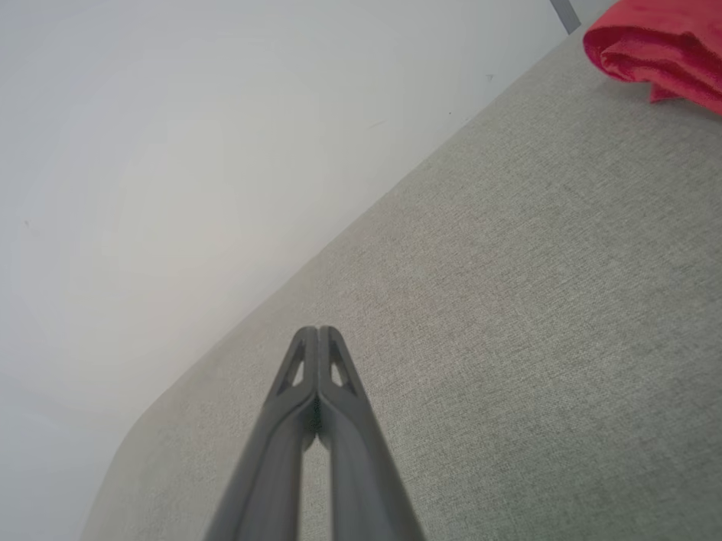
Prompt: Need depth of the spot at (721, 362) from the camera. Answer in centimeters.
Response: I'd estimate 14.1 centimeters.

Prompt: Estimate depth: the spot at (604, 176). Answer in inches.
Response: Approximately 8.9 inches.

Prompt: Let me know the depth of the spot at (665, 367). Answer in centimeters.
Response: The spot at (665, 367) sits about 15.1 centimeters away.

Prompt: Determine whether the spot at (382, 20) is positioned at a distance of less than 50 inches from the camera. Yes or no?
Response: Yes

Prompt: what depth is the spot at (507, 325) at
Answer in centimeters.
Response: That's 20.5 centimeters.

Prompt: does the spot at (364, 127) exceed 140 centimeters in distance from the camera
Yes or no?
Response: No

